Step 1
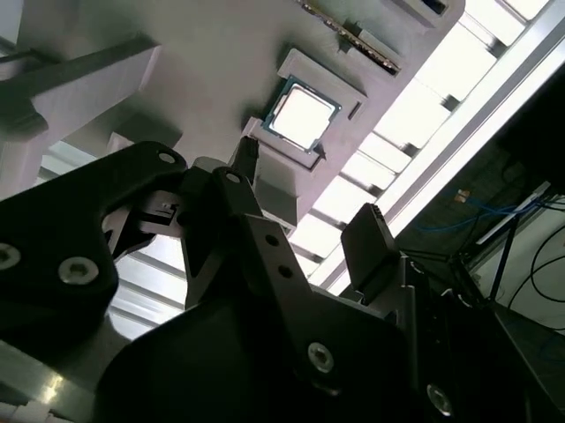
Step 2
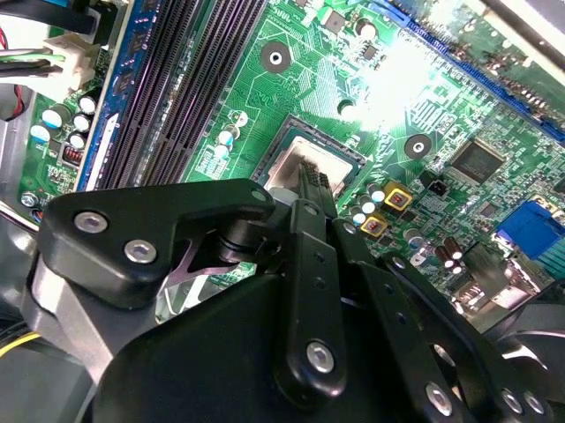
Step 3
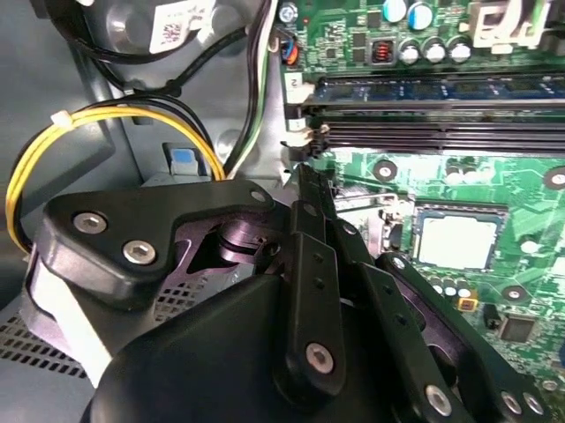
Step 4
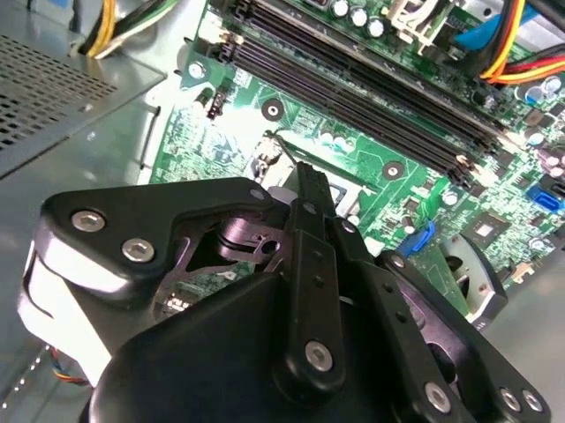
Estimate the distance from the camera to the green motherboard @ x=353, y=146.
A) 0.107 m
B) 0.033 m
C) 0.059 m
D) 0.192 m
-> D
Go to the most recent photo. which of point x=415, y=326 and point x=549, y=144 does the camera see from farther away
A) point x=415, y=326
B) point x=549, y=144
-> B
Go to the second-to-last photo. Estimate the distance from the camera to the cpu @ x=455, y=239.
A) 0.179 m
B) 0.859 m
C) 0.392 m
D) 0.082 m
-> A
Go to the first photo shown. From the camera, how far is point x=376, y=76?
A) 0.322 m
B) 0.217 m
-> B
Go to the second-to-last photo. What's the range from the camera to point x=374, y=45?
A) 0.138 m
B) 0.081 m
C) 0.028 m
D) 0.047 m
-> A
